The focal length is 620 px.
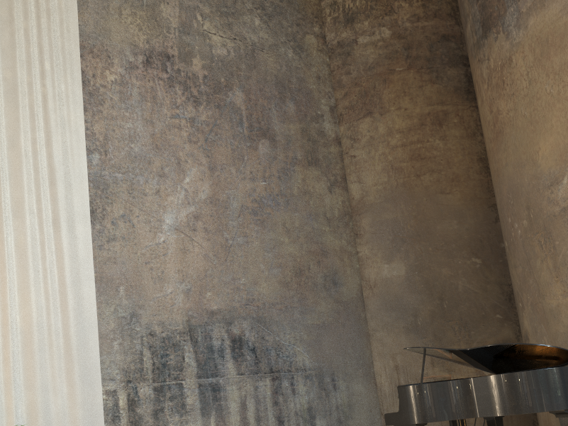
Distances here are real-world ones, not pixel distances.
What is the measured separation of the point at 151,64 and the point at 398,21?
394cm

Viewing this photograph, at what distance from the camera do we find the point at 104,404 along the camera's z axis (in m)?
6.15

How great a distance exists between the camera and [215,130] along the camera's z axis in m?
8.15

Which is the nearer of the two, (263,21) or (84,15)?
(84,15)

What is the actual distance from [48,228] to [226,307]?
224 cm

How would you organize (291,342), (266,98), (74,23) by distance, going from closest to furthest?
(74,23) → (291,342) → (266,98)

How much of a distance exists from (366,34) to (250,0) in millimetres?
1807

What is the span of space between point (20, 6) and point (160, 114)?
184 centimetres

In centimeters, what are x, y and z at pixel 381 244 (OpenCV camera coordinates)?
(138, 46, 887)

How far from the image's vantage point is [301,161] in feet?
29.2

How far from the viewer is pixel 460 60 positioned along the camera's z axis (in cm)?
963

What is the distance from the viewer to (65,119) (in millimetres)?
6808

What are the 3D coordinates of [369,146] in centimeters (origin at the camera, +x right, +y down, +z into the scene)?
(124, -96, 931)

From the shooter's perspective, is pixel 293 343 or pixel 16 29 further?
pixel 293 343

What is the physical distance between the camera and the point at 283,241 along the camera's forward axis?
824 centimetres

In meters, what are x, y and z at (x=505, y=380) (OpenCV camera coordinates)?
(1.82, 1.37, 5.01)

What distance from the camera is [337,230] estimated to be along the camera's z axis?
8.90m

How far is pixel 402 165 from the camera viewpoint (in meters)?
9.09

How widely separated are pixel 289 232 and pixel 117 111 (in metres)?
2.65

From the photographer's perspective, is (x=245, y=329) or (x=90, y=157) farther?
(x=245, y=329)

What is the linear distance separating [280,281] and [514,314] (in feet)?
10.7

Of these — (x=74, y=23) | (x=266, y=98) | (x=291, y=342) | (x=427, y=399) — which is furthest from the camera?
(x=266, y=98)

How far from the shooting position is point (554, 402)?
486cm
